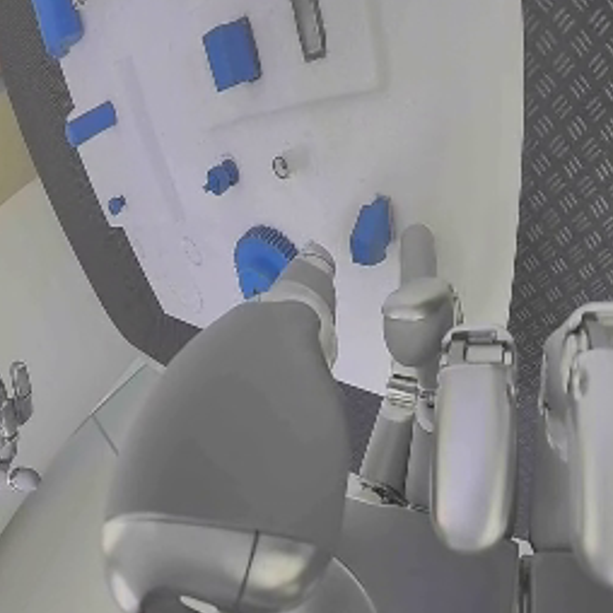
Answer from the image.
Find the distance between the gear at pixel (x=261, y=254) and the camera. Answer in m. 0.20 m
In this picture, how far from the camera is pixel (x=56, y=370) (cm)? 126 cm
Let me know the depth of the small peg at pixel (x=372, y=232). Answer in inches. 5 in
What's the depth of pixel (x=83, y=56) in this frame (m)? 0.22 m
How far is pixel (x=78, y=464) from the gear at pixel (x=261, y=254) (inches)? 65 in
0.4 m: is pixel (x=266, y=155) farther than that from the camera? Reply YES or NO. NO
